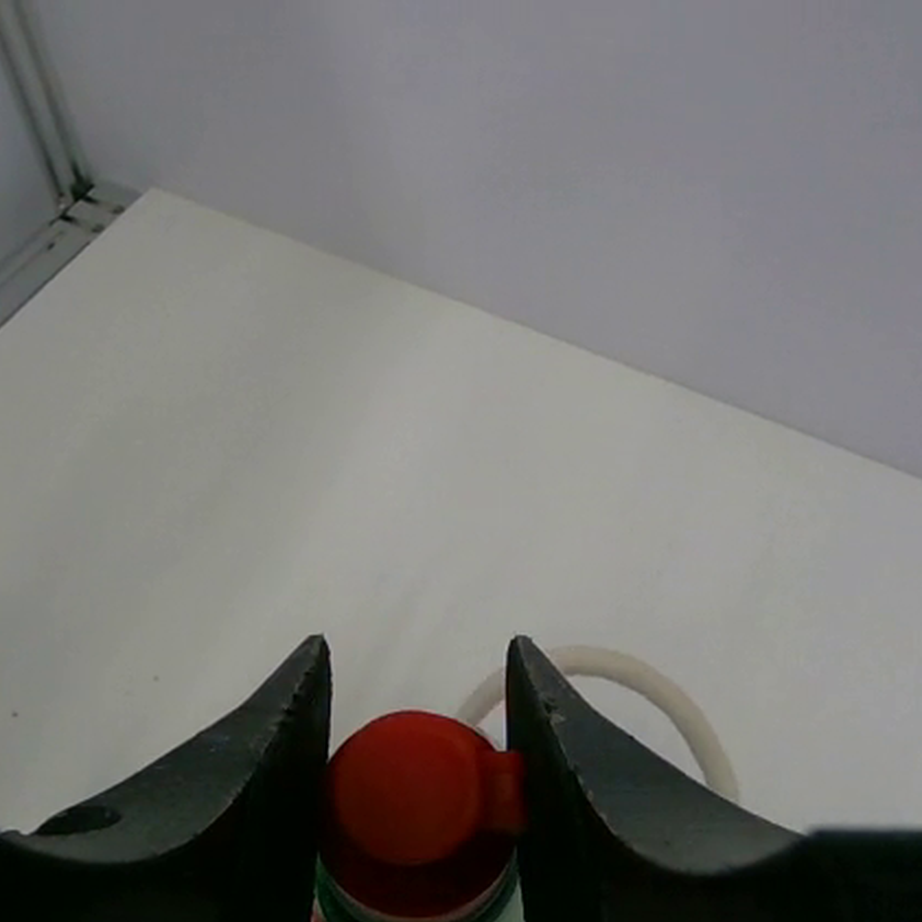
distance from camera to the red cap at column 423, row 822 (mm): 110
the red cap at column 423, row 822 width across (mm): 26
